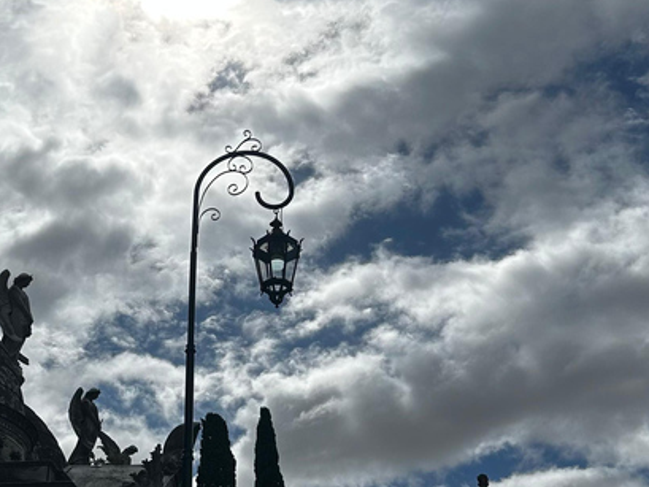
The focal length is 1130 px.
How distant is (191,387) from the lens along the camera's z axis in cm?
1204

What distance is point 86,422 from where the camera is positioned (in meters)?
25.7

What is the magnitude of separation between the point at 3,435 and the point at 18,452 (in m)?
0.49

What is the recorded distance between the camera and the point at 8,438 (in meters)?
24.3

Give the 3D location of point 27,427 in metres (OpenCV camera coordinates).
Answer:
(-6.62, 4.11, 25.12)

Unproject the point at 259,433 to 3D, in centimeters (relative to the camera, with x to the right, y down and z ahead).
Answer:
(-258, 754, 4487)

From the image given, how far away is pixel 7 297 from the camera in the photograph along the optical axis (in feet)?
88.0

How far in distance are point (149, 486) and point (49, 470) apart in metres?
2.04

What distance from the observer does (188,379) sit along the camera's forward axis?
12.1m

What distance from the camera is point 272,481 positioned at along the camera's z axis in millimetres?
42285

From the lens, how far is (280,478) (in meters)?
42.5

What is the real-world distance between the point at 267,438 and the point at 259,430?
1.94 feet

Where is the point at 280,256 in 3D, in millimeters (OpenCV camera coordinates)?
(-506, 144, 12844)

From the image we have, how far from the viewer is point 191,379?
12086 millimetres

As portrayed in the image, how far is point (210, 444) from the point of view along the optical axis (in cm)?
4503
